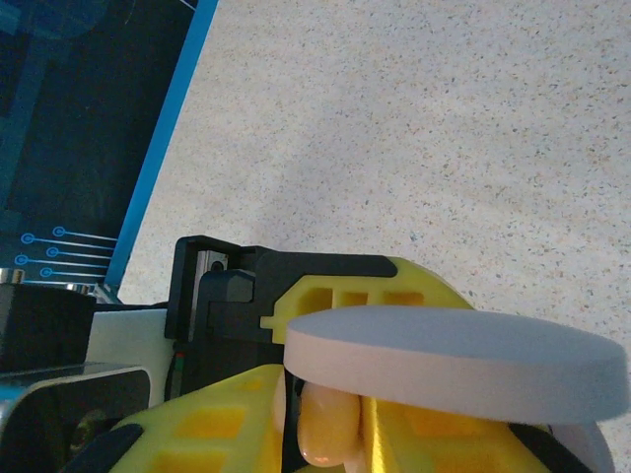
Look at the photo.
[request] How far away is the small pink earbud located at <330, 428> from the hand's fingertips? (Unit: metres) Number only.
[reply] 0.010
